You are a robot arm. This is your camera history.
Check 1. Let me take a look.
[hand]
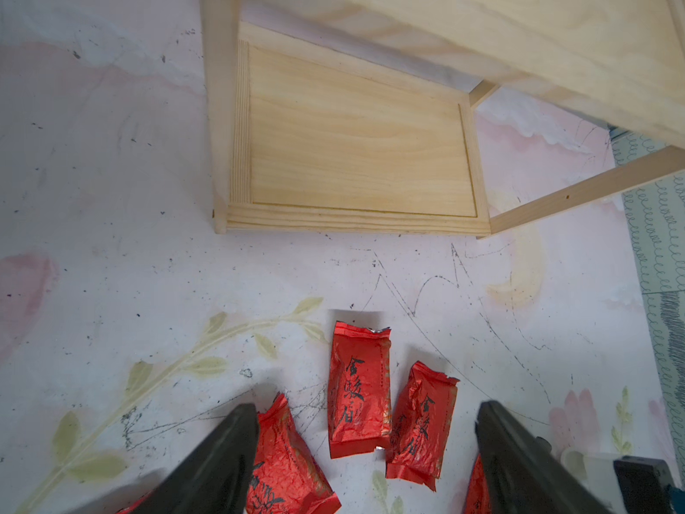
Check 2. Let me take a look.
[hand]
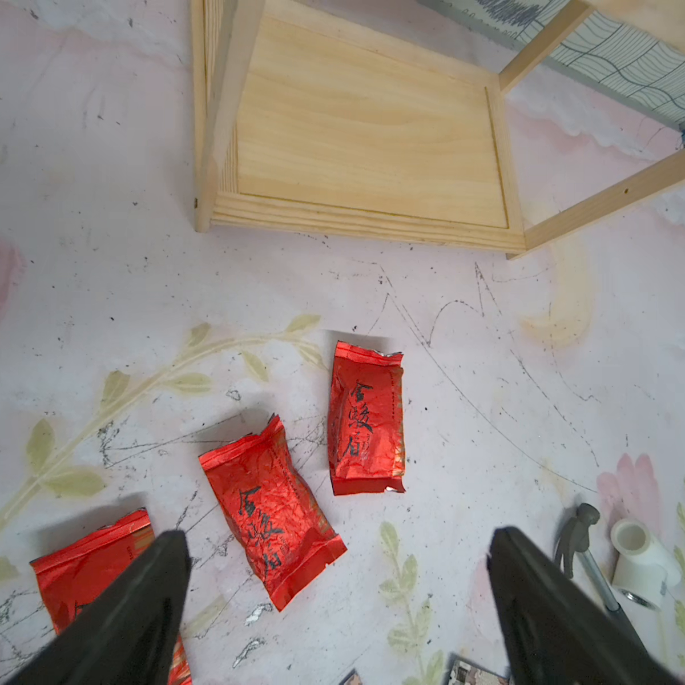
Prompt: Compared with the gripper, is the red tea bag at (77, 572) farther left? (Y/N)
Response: Y

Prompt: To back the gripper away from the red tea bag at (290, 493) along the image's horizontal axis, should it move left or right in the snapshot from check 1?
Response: right

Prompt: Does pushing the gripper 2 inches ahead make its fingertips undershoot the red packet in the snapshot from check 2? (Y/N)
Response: Y

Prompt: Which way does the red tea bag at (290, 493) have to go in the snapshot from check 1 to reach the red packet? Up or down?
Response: up

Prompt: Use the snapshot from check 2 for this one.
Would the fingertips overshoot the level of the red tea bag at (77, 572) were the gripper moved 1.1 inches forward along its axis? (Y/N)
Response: N

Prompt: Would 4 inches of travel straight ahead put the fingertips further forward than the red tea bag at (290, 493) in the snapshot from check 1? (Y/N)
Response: Y

